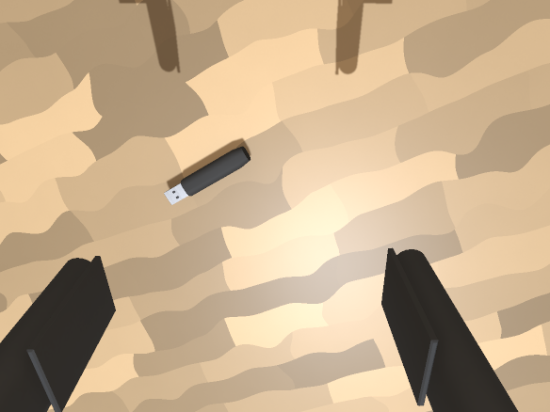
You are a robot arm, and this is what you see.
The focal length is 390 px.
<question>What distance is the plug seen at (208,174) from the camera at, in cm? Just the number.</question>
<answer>20.8</answer>
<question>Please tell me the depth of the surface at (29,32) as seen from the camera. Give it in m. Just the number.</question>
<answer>0.204</answer>
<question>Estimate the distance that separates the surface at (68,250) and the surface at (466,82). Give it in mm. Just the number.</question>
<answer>247</answer>
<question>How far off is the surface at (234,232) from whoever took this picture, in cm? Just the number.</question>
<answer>22.9</answer>
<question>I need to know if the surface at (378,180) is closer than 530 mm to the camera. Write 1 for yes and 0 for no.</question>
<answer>1</answer>
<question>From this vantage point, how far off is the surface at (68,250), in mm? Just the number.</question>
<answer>243</answer>
